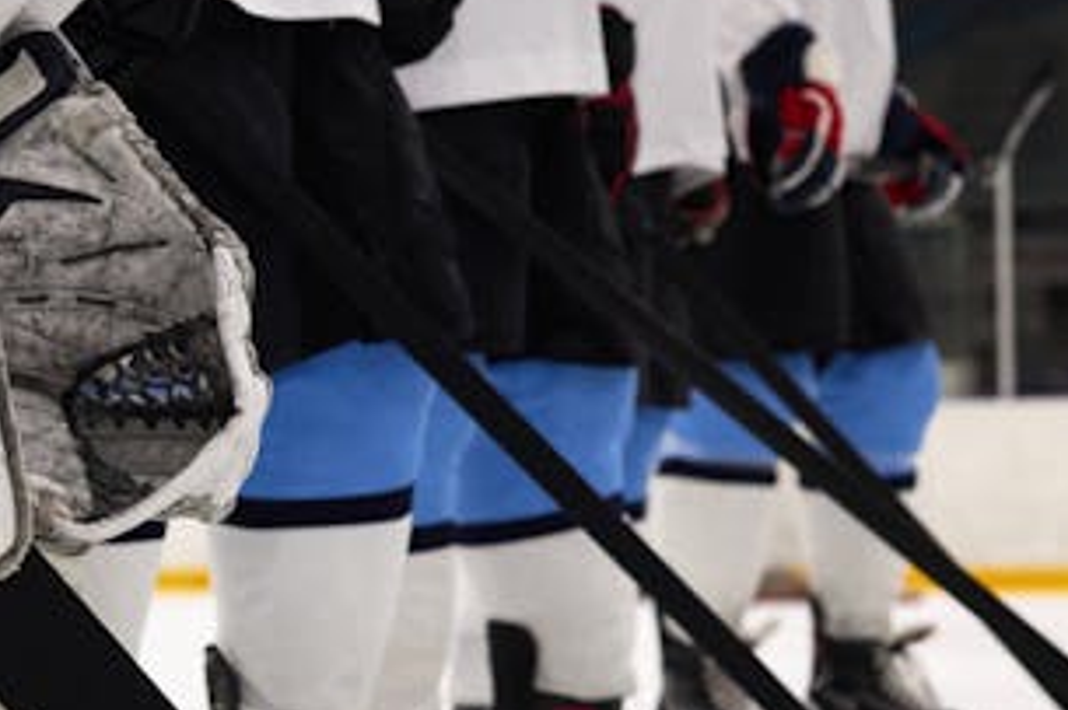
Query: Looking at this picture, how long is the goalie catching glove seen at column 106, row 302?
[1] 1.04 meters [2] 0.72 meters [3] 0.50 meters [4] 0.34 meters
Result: [4]
